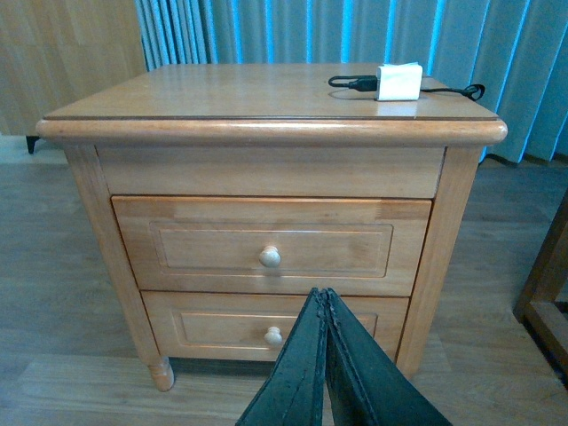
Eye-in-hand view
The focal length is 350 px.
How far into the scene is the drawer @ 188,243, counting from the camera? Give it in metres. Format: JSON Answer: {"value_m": 0.443}
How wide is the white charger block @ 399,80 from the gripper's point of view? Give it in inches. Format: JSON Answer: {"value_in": 1.9}
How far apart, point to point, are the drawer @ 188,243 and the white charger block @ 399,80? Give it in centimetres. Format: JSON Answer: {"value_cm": 31.5}
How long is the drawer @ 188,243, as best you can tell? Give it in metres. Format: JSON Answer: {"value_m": 0.370}
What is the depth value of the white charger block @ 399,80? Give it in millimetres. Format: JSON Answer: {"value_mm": 393}
